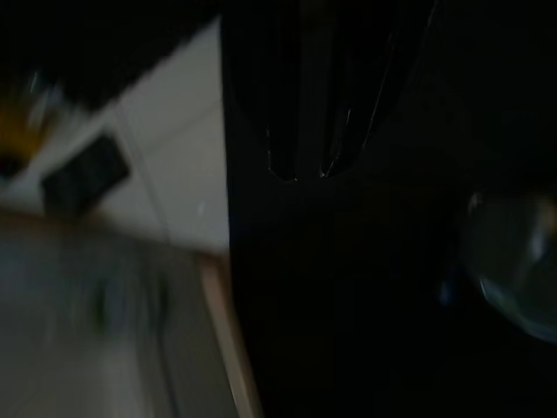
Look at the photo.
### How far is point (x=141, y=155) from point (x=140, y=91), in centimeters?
The distance is about 16.3 centimetres.

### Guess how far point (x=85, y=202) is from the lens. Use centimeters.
Point (x=85, y=202) sits about 79.5 centimetres away.

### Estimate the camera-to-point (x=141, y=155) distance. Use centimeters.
Approximately 78.0 centimetres.

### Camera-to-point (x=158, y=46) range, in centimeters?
It's about 83.3 centimetres away.

